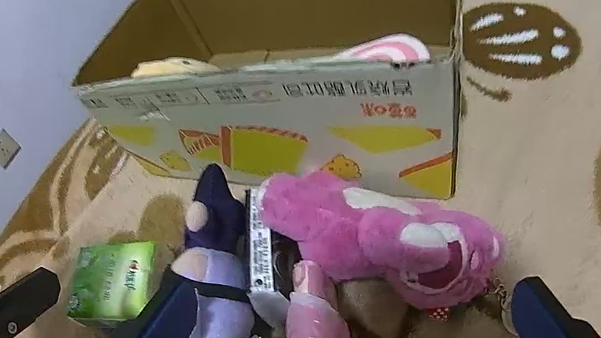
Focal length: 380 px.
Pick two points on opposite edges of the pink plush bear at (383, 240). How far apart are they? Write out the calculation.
Physical size: about 11.6 cm
Edges: (259, 198), (489, 276)
Apparent size = sqrt((489 - 259)^2 + (276 - 198)^2) = 243 px
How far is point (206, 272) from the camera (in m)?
0.161
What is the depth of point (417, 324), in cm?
18.6
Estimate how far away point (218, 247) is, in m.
0.177
